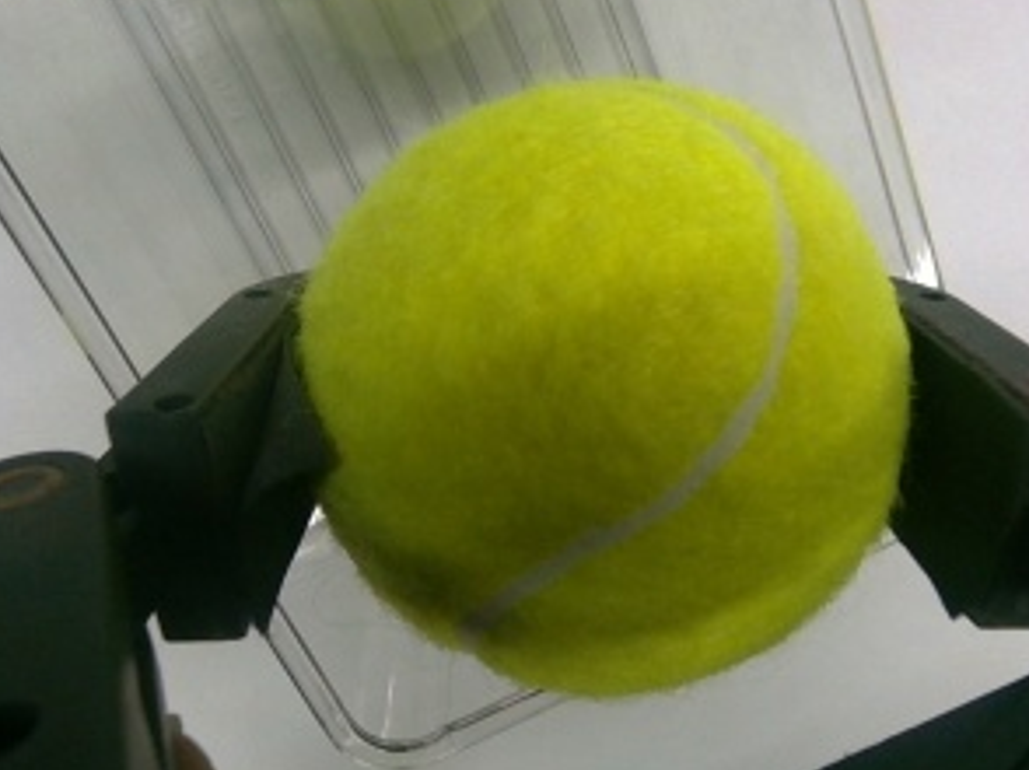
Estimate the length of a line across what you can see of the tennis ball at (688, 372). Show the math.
Real span ≈ 6.2 cm
Opposite edges: (329, 434), (906, 336)
Apparent span = √((906 − 329)² + (434 − 336)²) = 585 px
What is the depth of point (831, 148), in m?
0.168
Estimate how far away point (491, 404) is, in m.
0.070
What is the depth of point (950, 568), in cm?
8.3
